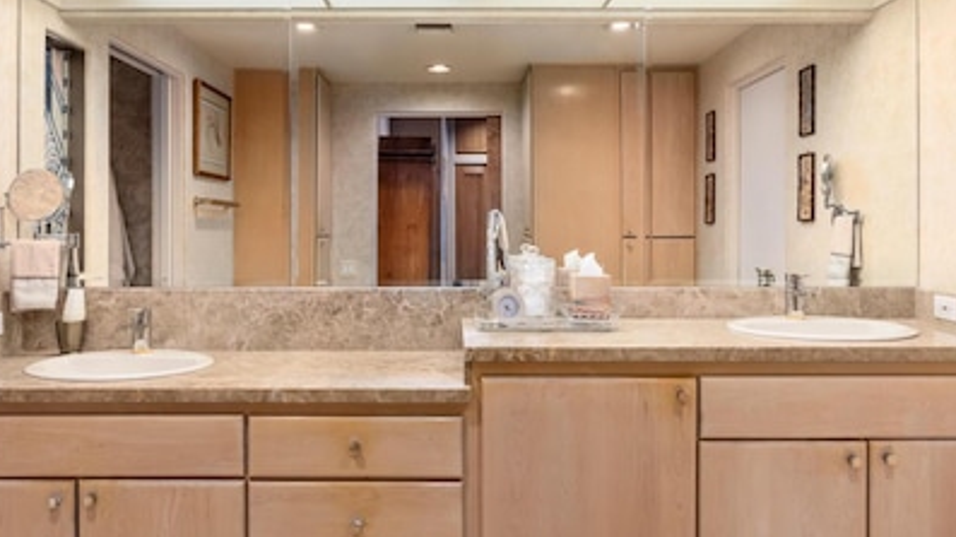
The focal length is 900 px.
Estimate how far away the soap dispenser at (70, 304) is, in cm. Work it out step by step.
Edges: (78, 243), (63, 353)
Physical size ~ 34.3 cm
Apparent size = sqrt((78 - 63)**2 + (353 - 243)**2) = 111 px
Depth = focal length * physical size / apparent size = 900 * 34.3 / 111 = 278.1 cm
